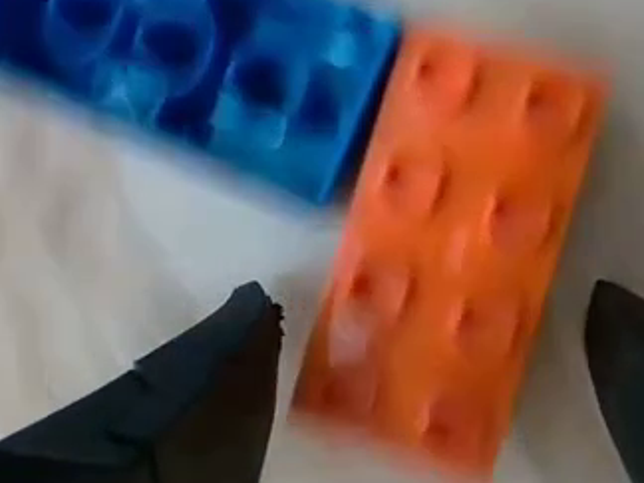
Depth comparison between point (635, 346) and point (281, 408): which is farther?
point (281, 408)
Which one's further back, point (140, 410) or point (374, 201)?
point (374, 201)
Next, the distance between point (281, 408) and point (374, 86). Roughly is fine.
approximately 6 cm
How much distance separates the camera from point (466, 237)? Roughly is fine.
approximately 9 cm
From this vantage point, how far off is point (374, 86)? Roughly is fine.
approximately 9 cm
